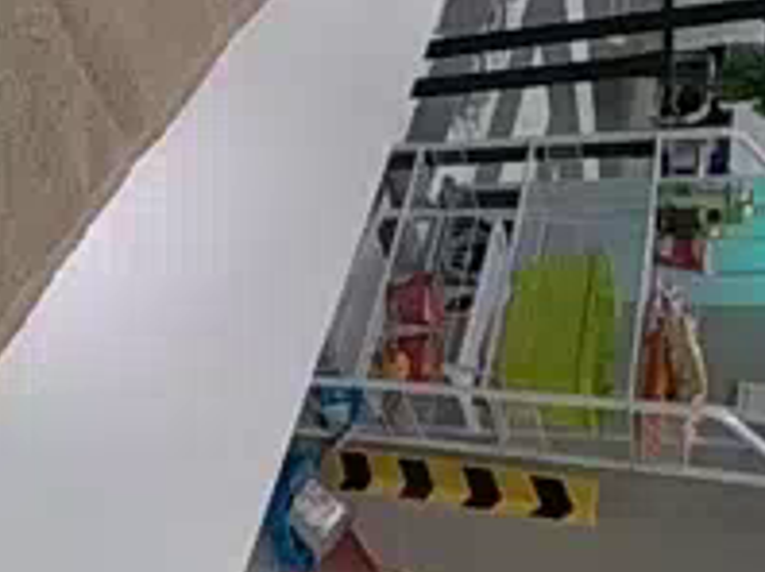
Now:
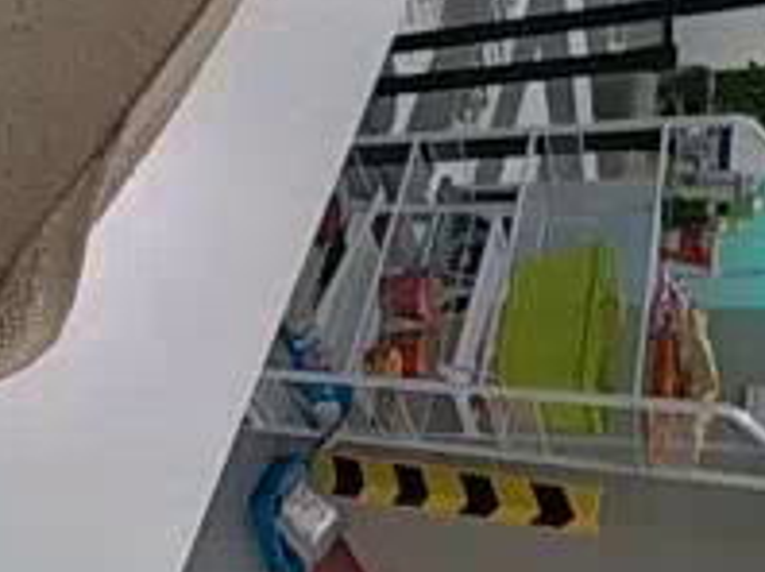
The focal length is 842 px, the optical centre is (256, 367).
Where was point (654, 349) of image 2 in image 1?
[647, 353]
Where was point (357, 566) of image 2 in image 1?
[364, 555]
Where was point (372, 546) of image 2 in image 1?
[380, 537]
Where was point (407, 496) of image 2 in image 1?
[412, 489]
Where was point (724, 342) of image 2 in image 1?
[715, 343]
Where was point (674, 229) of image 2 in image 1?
[667, 237]
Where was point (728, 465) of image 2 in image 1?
[714, 462]
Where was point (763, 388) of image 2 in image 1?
[753, 385]
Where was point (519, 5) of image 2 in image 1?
[520, 0]
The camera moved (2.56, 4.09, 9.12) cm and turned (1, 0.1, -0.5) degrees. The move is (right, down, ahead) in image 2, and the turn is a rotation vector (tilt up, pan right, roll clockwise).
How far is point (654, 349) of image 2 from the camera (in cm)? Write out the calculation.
Match in image 1: (647, 353)
Lens distortion: small
Without the rotation = (647, 353) rotated by (-1, -0.1, 0.5) degrees = (645, 371)
Parallax in y = 371 - 349 = 22 px
Pixels from centre = 371 - 367 = 4 px
Depth = (focal length · move down - pixels from centre · move ahead) / parallax = (842 · 4.09 - 4 · 9.12) / 22 = (3443.78 - 36.48) / 22 = 3407.3 / 22 = 154.9 cm
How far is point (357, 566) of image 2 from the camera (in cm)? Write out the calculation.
Match in image 1: (364, 555)
Lens distortion: small
Without the rotation = (364, 555) rotated by (-1, -0.1, 0.5) degrees = (361, 571)
Parallax in y = 571 - 566 = 5 px, too small to triangulate
Estimated depth ≈ 286.0 cm
